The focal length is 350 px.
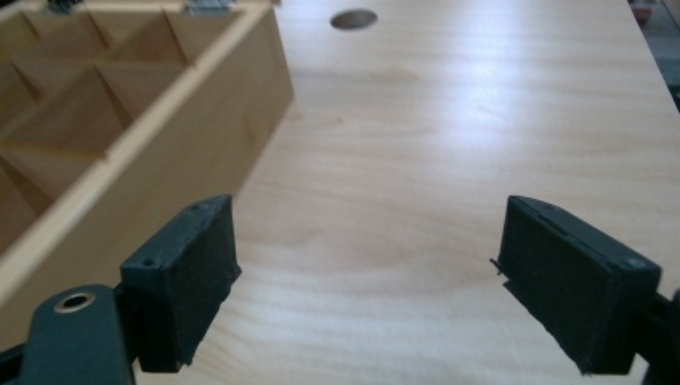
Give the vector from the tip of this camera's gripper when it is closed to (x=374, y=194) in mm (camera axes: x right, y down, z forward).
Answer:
(12, -7, 94)

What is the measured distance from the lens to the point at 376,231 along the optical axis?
0.19 metres

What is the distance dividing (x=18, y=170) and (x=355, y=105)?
202mm

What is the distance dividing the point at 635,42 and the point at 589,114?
103 mm

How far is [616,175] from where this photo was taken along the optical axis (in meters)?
0.19

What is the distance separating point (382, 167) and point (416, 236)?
54mm

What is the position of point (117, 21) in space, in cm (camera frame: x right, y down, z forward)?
(-16.1, -12.6, 25.2)

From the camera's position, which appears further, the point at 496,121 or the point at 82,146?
the point at 496,121

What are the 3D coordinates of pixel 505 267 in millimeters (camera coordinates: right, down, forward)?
(44, 19, 92)

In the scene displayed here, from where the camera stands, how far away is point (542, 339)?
5.79 inches

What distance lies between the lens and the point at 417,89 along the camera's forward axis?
26.8cm

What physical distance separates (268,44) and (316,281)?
161mm

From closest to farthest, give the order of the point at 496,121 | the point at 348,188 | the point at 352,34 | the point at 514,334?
the point at 514,334 < the point at 348,188 < the point at 496,121 < the point at 352,34

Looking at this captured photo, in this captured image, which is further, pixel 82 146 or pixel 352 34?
pixel 352 34

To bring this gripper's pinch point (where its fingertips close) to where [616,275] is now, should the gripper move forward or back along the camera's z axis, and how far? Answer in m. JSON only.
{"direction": "back", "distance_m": 0.051}

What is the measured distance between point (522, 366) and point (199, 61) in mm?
212

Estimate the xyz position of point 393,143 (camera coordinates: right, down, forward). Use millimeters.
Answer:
(37, -33, 232)

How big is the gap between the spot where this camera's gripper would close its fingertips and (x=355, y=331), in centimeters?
7.3

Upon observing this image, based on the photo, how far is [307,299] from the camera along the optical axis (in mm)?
172

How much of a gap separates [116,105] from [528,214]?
0.764ft

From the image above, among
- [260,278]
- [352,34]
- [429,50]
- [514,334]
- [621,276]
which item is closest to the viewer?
[621,276]

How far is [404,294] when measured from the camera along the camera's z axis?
167 millimetres

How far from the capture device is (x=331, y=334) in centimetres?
16.0

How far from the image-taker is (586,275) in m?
0.07

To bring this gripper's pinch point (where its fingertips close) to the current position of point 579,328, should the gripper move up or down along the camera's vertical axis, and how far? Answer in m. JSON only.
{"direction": "down", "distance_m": 0.019}

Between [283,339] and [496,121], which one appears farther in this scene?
[496,121]

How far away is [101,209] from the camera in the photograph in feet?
0.43
